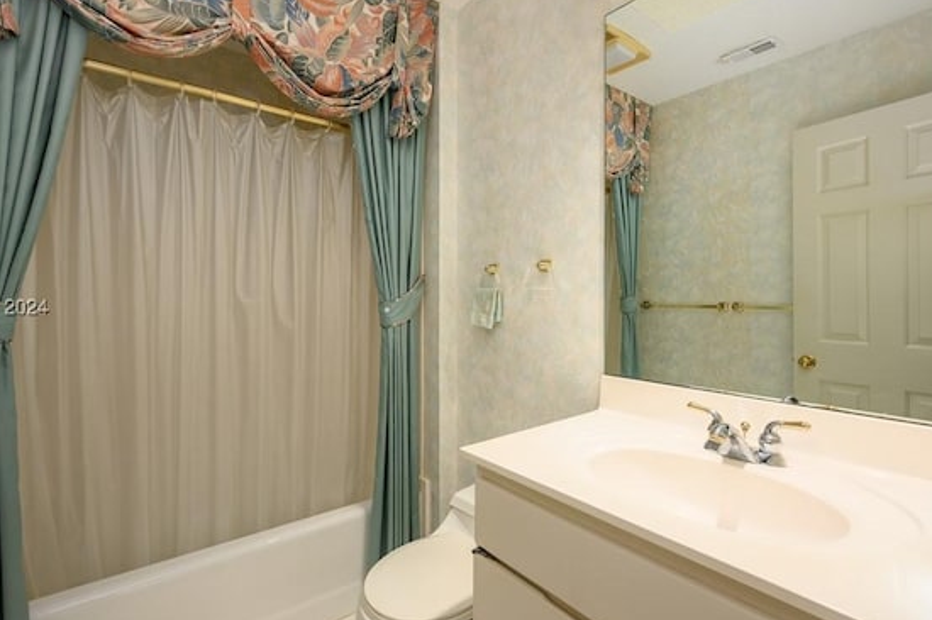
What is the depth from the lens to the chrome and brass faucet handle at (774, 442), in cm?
94.0
